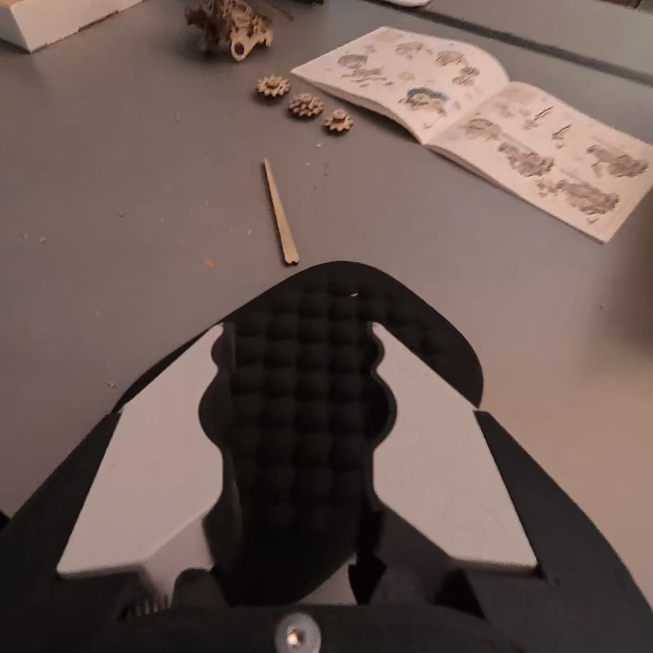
I'm trying to figure out if the spot at pixel (336, 135) or the spot at pixel (571, 12) is closer to the camera. Which? Reply in plain English.
Closer: the spot at pixel (336, 135)
Can you estimate how far the spot at pixel (336, 135) is from the spot at pixel (536, 18)? Reply in plain English.
About 331 mm apart.
Between the spot at pixel (536, 18) and the spot at pixel (399, 253), what's closest to the camera? Reply in plain English.
The spot at pixel (399, 253) is in front.
Compute the depth of the spot at pixel (565, 524) in camera coordinates. Reply in plain English.
It's about 68 mm away.
How far away from the viewer does the spot at pixel (447, 604) sit? Reply in plain English.
Depth: 61 mm.
